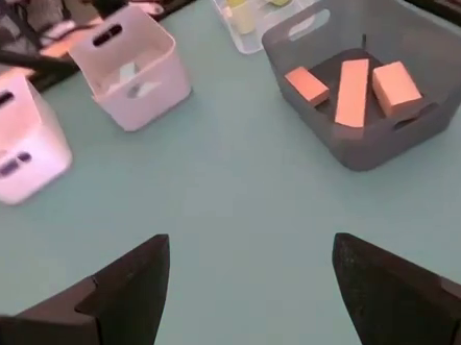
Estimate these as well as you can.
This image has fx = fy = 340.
the bins at (364, 144) left/right from fingers:
Right by 4.8 in
the bins at (364, 144) along-axis distance ahead of gripper:
7.9 in
